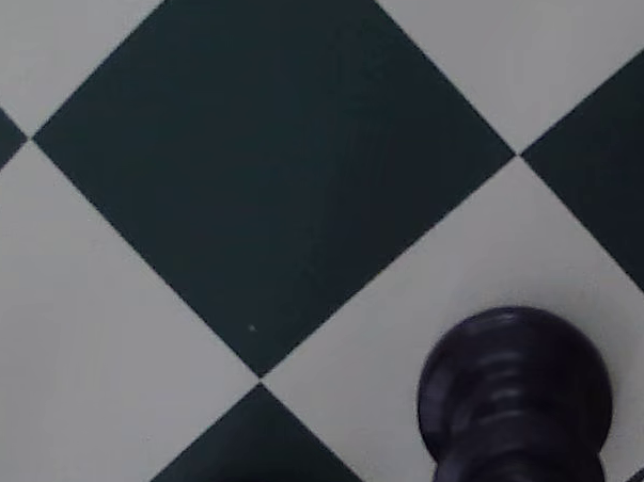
The z-distance from the camera to the point at (x=53, y=257) is 0.140 m.
A string stretched from the point at (x=419, y=239) to the point at (x=587, y=102) would measure 0.022 m.
The point at (x=587, y=102) has a depth from the camera of 0.129 m.
The depth of the point at (x=98, y=190) is 0.137 m.
Relative to the camera, the point at (x=19, y=285) sits at a depth of 0.141 m.
The direct distance between the point at (x=98, y=190) and the point at (x=53, y=257) works out to 0.009 m.
Measured from the camera, the point at (x=198, y=253) is 0.138 m away.
